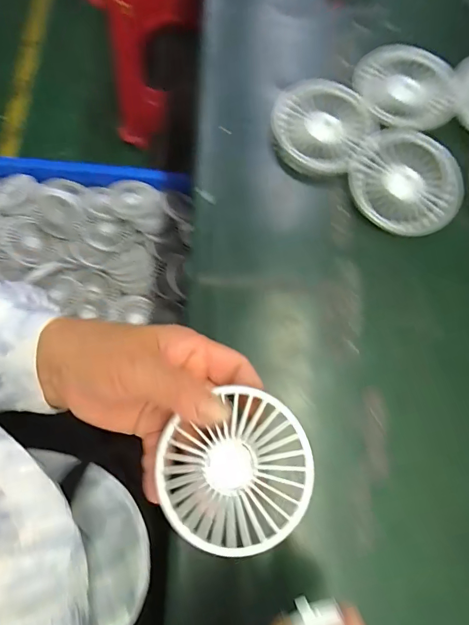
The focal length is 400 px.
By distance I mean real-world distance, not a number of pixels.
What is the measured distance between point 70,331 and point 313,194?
249 millimetres

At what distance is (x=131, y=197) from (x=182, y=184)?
9.7cm

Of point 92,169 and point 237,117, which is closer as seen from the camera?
point 237,117

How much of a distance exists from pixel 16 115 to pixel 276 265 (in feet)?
4.228

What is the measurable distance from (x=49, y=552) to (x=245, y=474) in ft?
0.390

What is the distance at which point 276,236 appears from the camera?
36.8 cm

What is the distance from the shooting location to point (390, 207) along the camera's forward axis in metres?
0.356

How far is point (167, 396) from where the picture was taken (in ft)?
0.728

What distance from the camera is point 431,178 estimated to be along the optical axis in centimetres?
35.9

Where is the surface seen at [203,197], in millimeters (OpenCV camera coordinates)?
(-28, -103, 366)

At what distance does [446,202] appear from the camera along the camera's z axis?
0.357 metres

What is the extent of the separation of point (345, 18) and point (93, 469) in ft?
1.684

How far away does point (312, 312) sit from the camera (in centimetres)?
33.9

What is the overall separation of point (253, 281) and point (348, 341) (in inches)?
3.66

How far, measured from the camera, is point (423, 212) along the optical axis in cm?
35.5

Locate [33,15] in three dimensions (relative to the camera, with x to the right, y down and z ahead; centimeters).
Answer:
(-66.3, -97.9, 135.8)

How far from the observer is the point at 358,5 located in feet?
1.447

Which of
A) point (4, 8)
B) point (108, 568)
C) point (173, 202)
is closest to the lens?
point (108, 568)

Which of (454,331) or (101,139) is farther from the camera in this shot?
(101,139)

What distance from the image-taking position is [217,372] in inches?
10.09

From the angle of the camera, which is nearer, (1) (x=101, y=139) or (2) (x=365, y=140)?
(2) (x=365, y=140)

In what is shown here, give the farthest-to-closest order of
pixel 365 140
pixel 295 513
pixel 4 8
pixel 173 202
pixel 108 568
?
pixel 4 8 → pixel 173 202 → pixel 365 140 → pixel 108 568 → pixel 295 513

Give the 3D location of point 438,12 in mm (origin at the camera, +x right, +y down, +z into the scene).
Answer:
(213, -314, 436)
